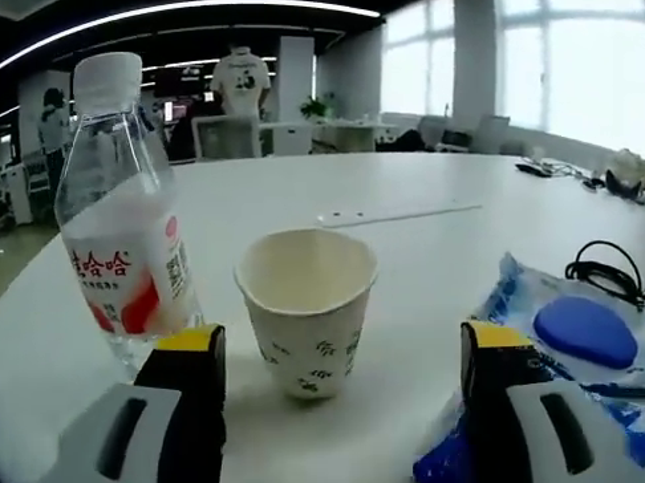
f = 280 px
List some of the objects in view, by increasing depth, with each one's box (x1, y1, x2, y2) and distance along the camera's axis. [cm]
clear plastic water bottle: [54, 53, 203, 377], 8.0 cm
white paper cup: [235, 230, 377, 398], 15.5 cm
white plastic strip: [317, 203, 483, 228], 40.8 cm
office chair: [192, 115, 261, 161], 169.1 cm
office chair: [468, 114, 510, 154], 190.9 cm
office chair: [417, 115, 449, 147], 279.6 cm
green potted plant: [300, 98, 328, 119], 350.4 cm

